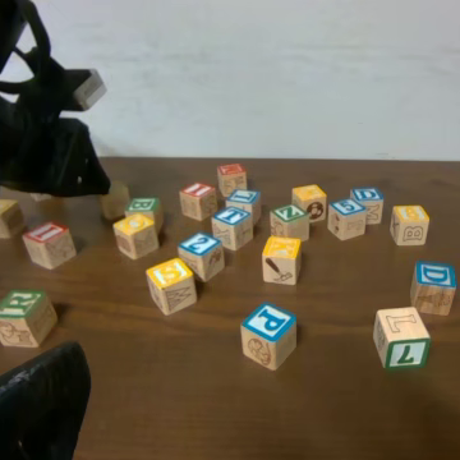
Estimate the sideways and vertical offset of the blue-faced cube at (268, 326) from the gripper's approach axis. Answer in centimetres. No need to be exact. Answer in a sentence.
The alignment correction needed for the blue-faced cube at (268, 326) in the gripper frame is 2 cm to the left and 11 cm down.

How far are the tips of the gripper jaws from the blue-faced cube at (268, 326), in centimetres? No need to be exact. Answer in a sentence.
Measured at the fingertips, my distance to the blue-faced cube at (268, 326) is 20 cm.

